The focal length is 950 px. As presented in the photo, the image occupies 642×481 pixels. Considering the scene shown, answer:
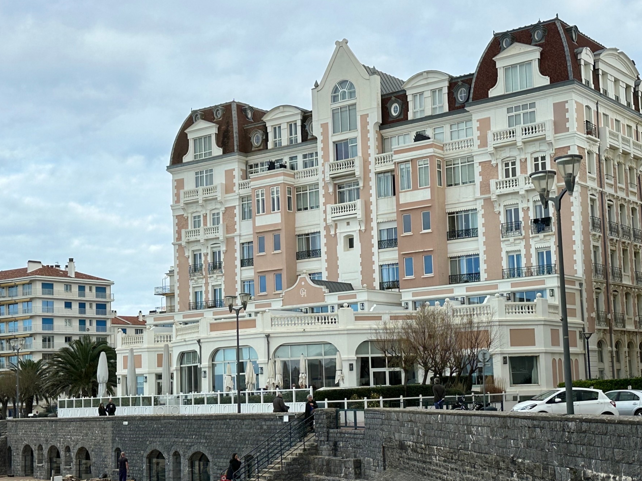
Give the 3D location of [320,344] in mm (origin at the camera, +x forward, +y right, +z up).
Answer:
(48109, -47, -5283)

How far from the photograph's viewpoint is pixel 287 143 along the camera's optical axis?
66125mm

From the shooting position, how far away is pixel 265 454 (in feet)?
109

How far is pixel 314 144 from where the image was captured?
6427cm

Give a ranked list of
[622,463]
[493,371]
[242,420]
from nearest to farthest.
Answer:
[622,463] → [242,420] → [493,371]

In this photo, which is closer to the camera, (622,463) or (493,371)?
(622,463)

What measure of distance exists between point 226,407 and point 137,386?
24.2 m

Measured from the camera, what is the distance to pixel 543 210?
52.2 metres

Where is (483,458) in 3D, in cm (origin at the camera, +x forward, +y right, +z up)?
(1926, 333, -449)

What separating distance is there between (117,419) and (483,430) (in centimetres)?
2695

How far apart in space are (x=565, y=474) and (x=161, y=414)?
90.7 ft

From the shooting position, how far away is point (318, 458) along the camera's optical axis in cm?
3139

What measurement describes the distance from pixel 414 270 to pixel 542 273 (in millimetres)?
7850

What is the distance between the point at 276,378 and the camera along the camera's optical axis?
44.4 m

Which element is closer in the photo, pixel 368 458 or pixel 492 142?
pixel 368 458

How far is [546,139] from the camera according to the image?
174 ft

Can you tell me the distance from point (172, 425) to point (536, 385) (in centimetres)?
1955

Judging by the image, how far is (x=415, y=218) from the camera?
57.1m

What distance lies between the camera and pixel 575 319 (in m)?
51.7

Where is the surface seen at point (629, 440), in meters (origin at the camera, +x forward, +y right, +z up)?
(13.83, 4.56, -2.96)

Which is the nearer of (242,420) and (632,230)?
(242,420)

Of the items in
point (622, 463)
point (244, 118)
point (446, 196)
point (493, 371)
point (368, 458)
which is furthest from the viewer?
point (244, 118)

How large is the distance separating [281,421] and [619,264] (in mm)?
29882
